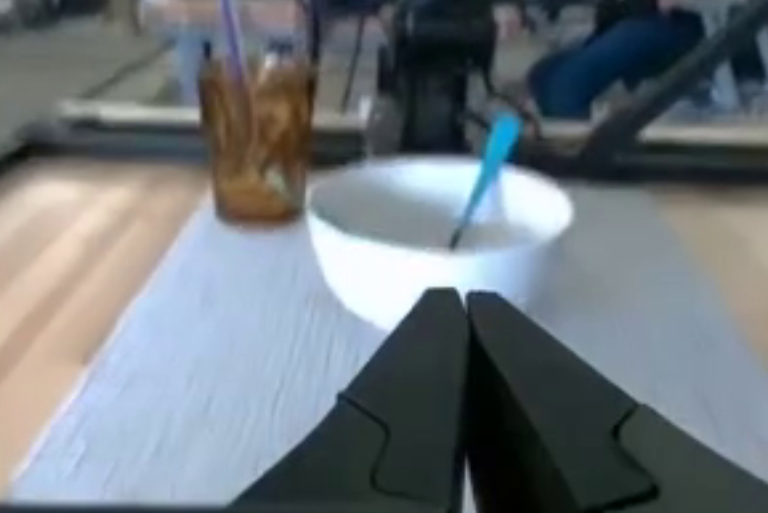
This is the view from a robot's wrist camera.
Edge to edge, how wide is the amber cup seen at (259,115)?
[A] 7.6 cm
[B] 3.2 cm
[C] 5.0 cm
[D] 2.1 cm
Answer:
[A]
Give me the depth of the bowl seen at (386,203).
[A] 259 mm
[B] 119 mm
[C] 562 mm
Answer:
[C]
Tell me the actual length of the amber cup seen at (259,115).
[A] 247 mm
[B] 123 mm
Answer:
[B]
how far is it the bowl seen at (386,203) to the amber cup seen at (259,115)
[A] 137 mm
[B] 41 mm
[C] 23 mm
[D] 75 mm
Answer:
[A]
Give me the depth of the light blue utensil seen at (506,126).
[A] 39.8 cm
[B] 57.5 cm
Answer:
[B]
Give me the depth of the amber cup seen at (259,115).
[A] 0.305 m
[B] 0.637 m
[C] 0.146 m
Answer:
[B]
